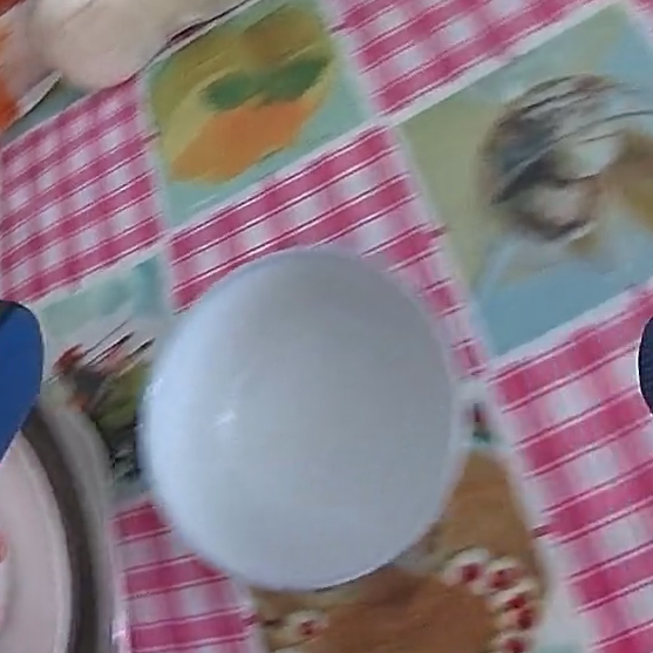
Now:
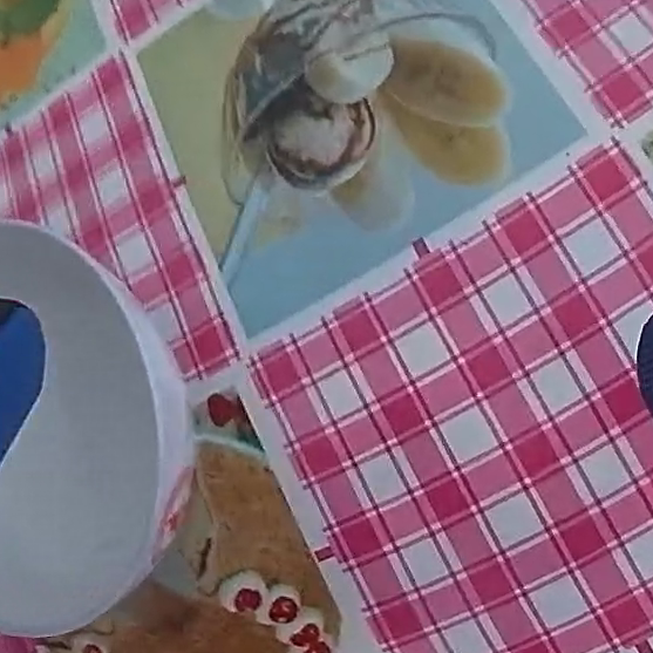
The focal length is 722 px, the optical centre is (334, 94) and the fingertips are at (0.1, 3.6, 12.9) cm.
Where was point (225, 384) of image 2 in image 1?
[468, 395]
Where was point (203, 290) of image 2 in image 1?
[456, 318]
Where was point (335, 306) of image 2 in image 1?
[568, 333]
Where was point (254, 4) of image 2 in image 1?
[502, 92]
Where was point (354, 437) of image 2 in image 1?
[574, 437]
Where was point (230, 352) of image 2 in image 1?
[475, 369]
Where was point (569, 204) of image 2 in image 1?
out of view
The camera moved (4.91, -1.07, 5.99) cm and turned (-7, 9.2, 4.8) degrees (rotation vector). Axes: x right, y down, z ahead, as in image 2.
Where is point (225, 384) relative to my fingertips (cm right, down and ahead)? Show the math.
In image 1: (468, 395)
Lens distortion: too large to triangulate
Depth ≈ 20.0 cm
Right of the camera ≈ -3.3 cm
Down from the camera ≈ 8.6 cm
From the fingertips = (right, down, depth) - fingertips = (-3.3, 8.6, 20.0) - (0.1, 3.6, 12.9) = (-3.4, 5.0, 7.1) cm
Between the fingers? no
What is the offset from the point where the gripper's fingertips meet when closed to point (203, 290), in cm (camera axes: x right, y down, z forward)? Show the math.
In image 1: (456, 318)
Lens distortion: too large to triangulate
Depth ≈ 21.5 cm
Right of the camera ≈ -4.1 cm
Down from the camera ≈ 6.0 cm
From the fingertips = (right, down, depth) - fingertips = (-4.1, 6.0, 21.5) - (0.1, 3.6, 12.9) = (-4.2, 2.4, 8.6) cm
Between the fingers? no
